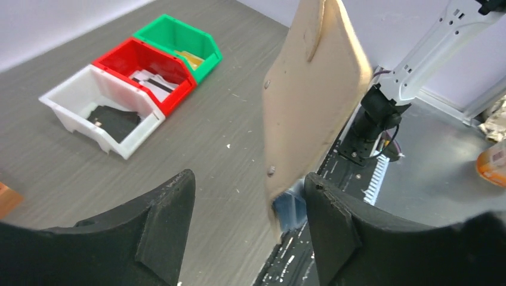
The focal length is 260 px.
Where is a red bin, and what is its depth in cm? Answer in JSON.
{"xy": [134, 56], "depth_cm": 61.3}
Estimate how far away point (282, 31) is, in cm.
84.6
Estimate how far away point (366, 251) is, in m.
0.07
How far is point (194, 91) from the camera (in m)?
0.64
